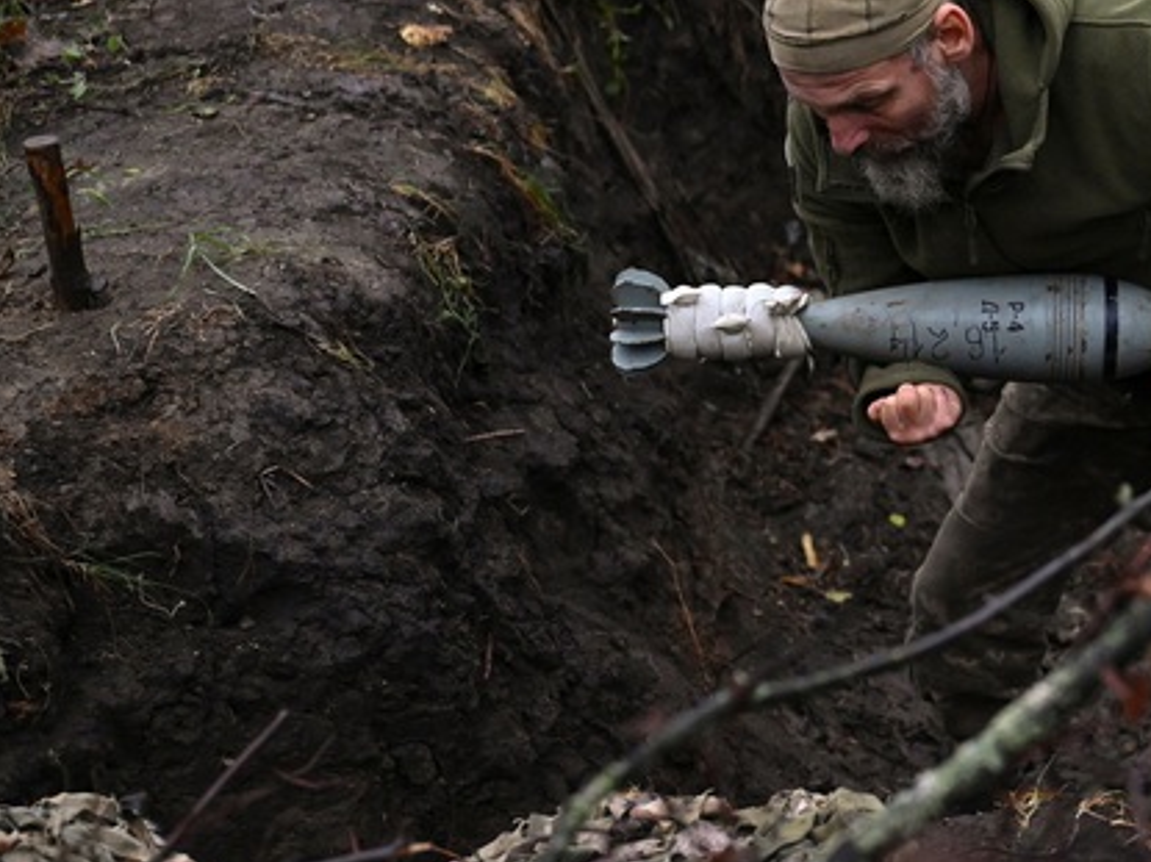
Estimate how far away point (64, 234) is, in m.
4.180
